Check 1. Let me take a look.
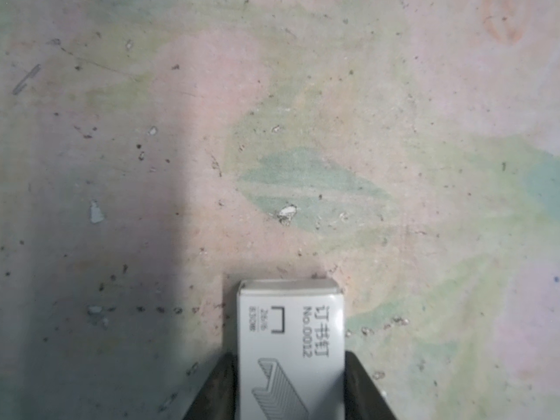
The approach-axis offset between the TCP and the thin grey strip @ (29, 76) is 1.7 in.
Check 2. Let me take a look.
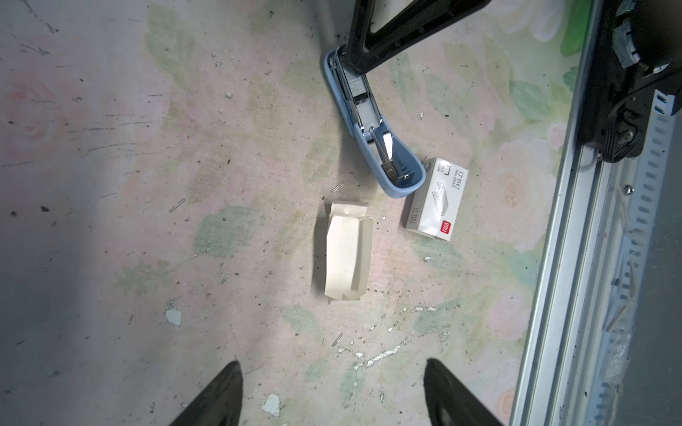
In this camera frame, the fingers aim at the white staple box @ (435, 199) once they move up.
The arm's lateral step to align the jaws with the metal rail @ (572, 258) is 9.4 in right.
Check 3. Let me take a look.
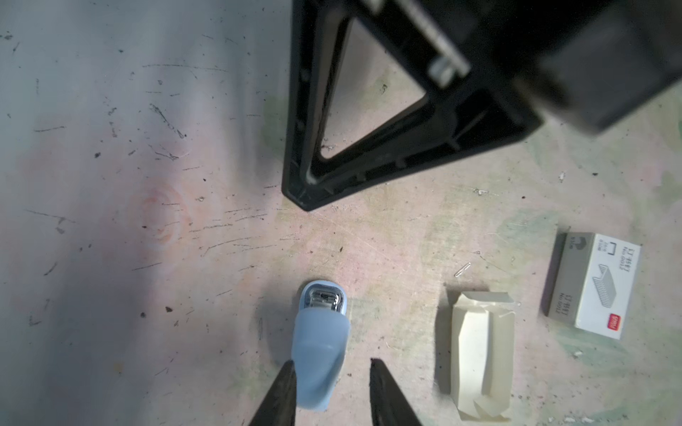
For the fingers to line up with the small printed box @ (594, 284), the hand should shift 6.2 in right.
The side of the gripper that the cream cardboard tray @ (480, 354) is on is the right.
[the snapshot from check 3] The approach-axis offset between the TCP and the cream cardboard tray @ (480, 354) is 1.6 in.
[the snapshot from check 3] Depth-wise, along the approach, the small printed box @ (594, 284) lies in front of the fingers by 2.0 in.
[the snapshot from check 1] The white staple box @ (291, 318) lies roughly 0.9 in from the fingertips.
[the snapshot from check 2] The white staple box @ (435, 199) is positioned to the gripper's right.
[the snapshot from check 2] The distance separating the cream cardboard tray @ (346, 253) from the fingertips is 3.9 in.
